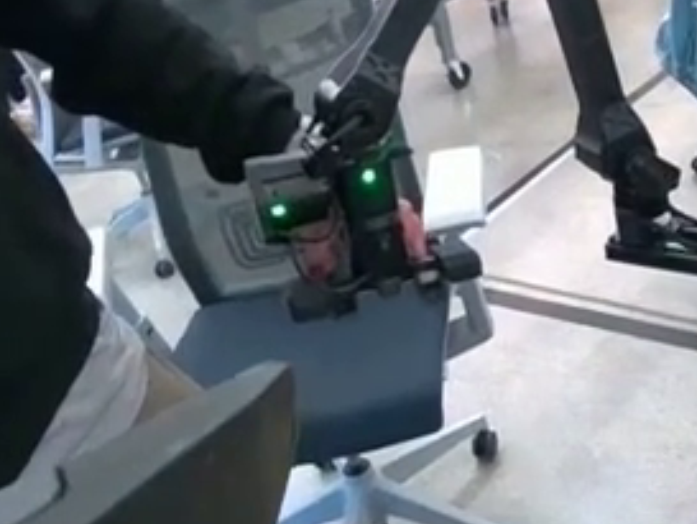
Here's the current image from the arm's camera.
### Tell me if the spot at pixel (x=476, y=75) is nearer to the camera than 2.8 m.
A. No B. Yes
A

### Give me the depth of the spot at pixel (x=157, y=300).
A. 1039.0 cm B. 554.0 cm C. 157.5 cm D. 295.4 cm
D

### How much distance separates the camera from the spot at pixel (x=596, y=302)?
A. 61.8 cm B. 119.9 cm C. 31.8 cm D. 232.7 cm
D

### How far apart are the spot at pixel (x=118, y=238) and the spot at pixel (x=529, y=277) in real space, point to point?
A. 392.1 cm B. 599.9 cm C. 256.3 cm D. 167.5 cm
D

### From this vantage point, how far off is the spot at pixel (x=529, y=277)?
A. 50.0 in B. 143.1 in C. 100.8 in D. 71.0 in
C

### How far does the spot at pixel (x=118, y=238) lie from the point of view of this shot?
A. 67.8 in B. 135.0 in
B

